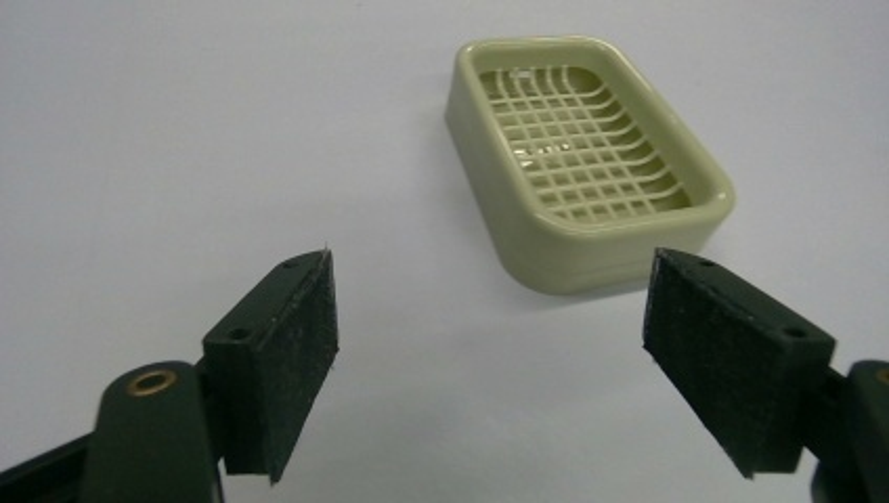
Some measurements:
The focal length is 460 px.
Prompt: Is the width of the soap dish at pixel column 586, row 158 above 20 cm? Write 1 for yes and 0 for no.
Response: 0

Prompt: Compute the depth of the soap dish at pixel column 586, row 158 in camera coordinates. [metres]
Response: 0.195 m

